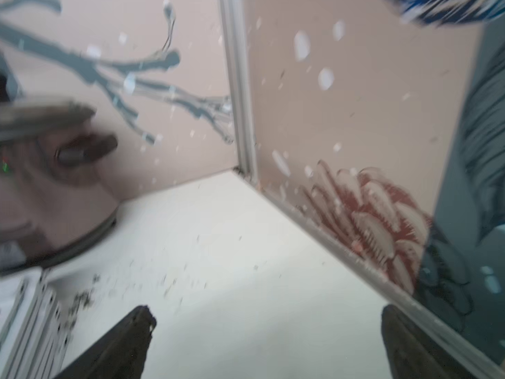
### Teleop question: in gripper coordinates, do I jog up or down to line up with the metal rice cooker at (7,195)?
Down.

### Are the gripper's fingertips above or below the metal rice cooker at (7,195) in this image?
Below.

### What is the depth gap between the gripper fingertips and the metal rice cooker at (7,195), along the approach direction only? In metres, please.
Roughly 0.153 metres.

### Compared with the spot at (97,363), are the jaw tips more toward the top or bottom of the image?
Top.

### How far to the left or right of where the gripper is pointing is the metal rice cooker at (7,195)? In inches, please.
Left: 11.0 inches.

